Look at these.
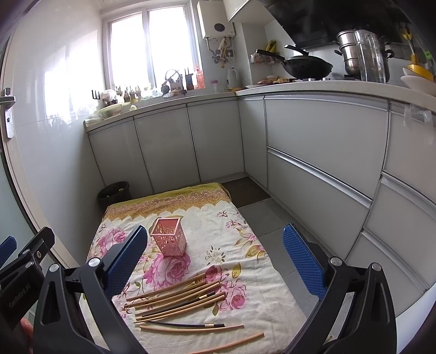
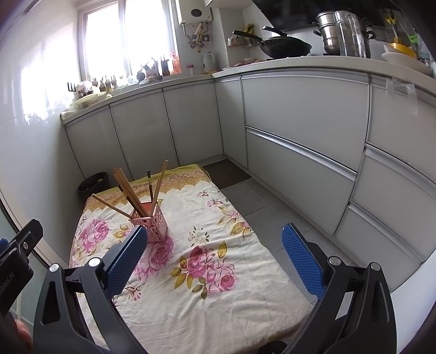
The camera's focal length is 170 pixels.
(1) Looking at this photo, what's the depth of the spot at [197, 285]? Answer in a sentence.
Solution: It's 32.4cm away.
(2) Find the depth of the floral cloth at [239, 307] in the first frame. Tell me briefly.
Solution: 30.2cm, roughly.
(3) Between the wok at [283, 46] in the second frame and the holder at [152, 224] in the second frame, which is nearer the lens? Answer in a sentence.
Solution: That would be the holder.
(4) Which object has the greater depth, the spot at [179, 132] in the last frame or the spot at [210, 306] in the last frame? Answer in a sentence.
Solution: It's the spot at [179, 132] in the last frame.
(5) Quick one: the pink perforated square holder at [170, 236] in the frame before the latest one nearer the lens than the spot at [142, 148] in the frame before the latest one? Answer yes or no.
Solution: Yes.
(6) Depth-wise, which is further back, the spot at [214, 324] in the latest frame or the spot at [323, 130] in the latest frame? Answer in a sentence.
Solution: The spot at [323, 130] in the latest frame is deeper.
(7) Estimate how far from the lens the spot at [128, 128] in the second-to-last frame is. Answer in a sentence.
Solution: That's 108.7cm.
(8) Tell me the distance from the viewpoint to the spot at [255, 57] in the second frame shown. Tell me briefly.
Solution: Depth: 130.4cm.
